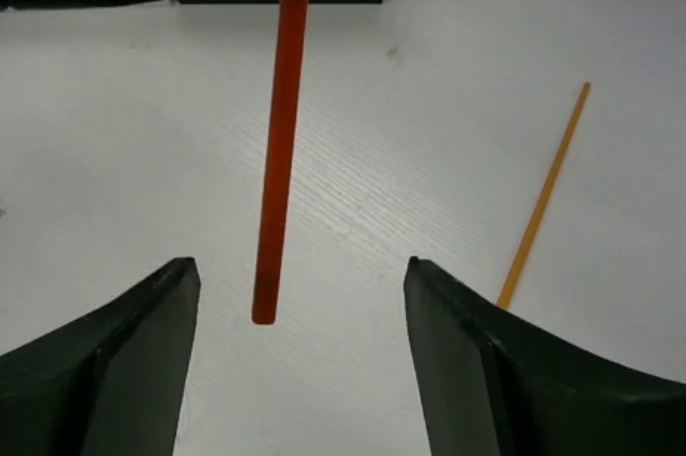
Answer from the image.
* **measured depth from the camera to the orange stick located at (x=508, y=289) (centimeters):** 39.1
